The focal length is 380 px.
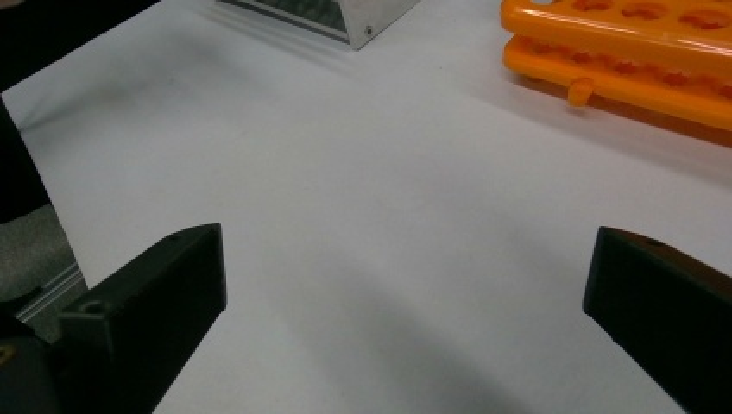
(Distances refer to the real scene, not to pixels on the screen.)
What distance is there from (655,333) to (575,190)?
0.387 ft

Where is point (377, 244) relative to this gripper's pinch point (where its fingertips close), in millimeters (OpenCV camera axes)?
(-3, 12, 77)

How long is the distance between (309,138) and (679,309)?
21.4 cm

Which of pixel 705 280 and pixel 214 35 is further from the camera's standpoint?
pixel 214 35

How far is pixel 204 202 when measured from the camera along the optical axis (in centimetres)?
24.0

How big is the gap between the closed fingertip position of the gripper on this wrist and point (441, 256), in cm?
7.2

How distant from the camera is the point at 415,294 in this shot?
16.9 cm

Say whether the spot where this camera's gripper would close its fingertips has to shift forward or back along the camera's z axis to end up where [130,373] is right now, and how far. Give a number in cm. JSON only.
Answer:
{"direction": "back", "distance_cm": 5.2}

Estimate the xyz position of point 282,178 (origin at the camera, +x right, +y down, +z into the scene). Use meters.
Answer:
(-0.052, -0.018, 0.234)

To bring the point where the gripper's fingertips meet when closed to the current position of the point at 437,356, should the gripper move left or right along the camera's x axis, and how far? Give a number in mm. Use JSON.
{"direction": "right", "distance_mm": 20}

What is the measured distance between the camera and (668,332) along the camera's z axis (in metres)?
0.071

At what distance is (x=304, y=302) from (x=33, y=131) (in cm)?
35.1

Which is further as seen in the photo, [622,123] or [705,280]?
[622,123]

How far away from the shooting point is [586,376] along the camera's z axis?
13.4 centimetres

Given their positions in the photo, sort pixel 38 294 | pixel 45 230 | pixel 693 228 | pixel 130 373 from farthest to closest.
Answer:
pixel 45 230
pixel 38 294
pixel 693 228
pixel 130 373

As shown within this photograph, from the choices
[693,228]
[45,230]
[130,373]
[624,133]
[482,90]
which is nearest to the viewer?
[130,373]

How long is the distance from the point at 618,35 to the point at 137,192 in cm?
29.8

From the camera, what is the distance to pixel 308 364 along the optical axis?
163mm

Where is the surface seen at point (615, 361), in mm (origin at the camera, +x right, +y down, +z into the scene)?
(90, 56, 135)

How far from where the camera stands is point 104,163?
294mm

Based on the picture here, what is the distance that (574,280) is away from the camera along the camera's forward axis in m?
0.155

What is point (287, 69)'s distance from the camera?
12.03 inches

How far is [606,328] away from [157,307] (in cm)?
9.6

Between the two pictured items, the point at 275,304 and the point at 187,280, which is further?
the point at 275,304

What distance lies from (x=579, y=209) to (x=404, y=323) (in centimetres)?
9.6

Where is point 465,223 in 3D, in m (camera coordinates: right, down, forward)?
(0.049, 0.008, 0.184)

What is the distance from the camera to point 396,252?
0.184 metres
